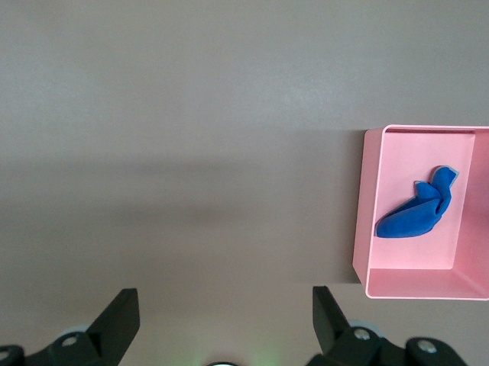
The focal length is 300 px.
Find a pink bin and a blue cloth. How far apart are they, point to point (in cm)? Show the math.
Pink bin: pixel (442, 263), depth ≈ 64.8 cm
Blue cloth: pixel (415, 217), depth ≈ 56.2 cm
Difference in the image plane ≈ 15.6 cm
Depth difference = 64.8 − 56.2 = 8.6 cm
Total distance = √(difference in the image plane² + depth difference²) = √(15.6² + 8.6²) = 17.8 cm
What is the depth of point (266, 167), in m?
0.607
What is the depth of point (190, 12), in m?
0.549
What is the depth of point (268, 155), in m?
0.603
